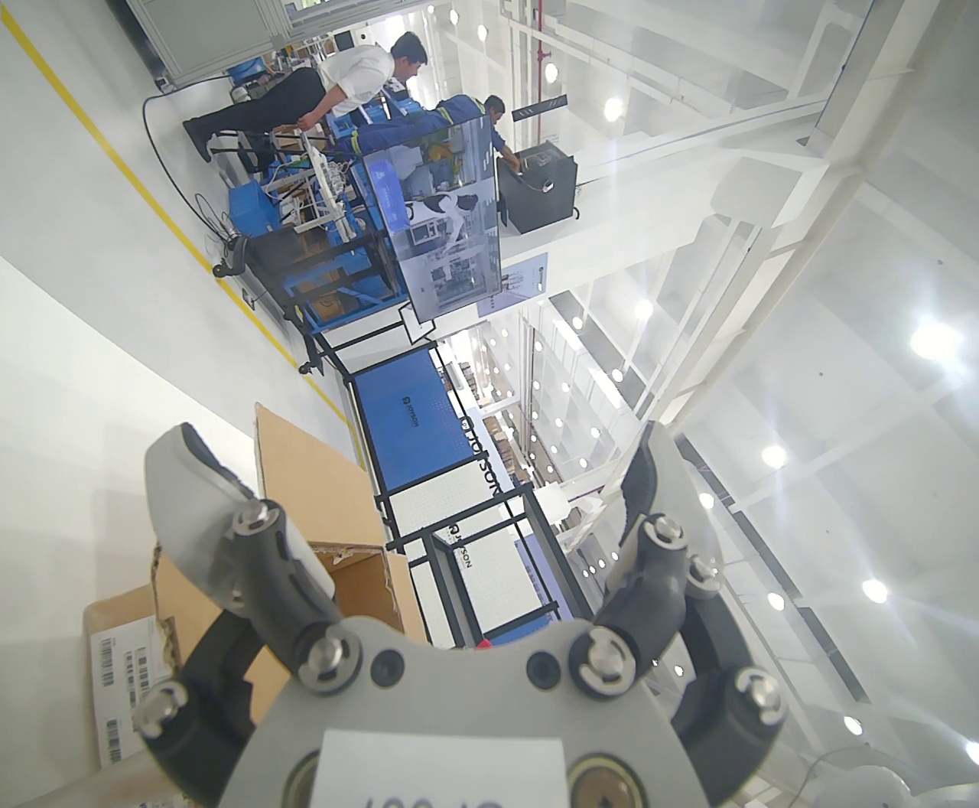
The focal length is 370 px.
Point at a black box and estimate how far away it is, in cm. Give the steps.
Location: (531, 209)
Opposite edges: (527, 149), (553, 222)
Size in the image = sqrt((553 - 527)^2 + (222 - 149)^2) = 77 px
Actual size: about 71.0 cm
Depth = focal length * actual size / size in the image = 370 * 71.0 / 77 = 341.2 cm
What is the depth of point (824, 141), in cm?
357.7
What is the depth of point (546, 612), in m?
2.887
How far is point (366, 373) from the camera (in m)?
4.172
